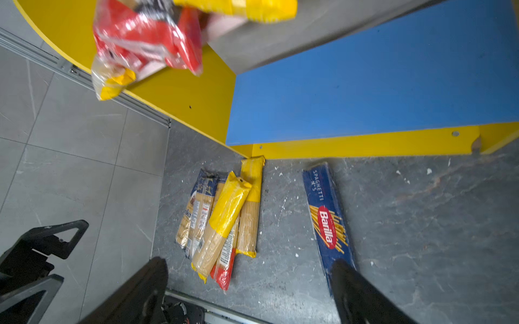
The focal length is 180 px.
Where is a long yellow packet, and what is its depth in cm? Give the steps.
Position in the image: (236, 187)
Endpoints: (197, 271), (241, 178)
Span in the image = √((241 - 197)² + (271 - 178)²) = 103 px
Physical span ≈ 28.8 cm
Depth = focal length · physical span / span in the image = 180 · 28.8 / 103 = 50.3 cm
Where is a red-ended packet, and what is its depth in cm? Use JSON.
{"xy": [222, 269], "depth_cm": 51.3}
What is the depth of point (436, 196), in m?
0.345
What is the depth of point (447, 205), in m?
0.335
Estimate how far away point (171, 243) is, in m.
0.718
